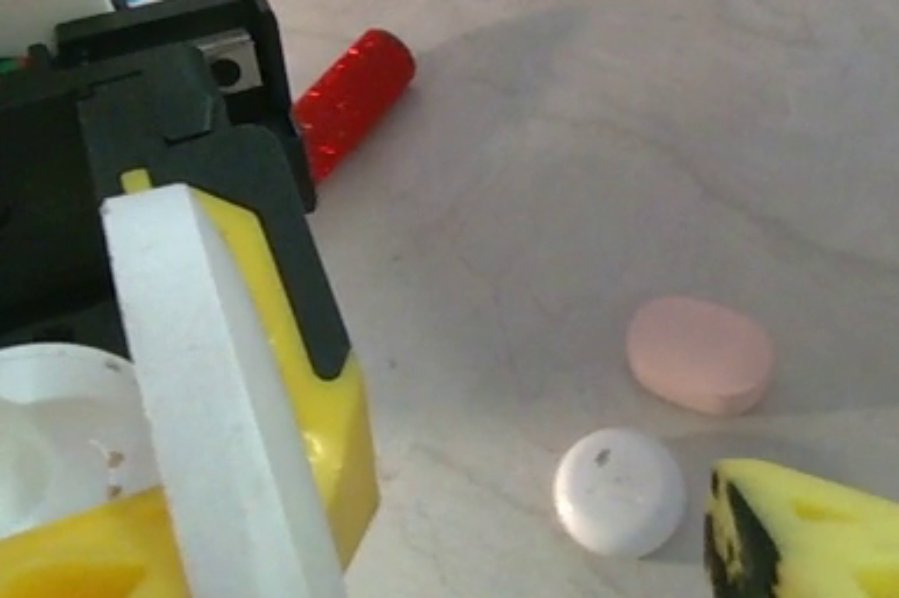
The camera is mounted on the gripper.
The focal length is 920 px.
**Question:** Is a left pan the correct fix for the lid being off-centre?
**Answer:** Yes

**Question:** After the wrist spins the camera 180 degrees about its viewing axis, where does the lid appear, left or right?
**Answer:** Right

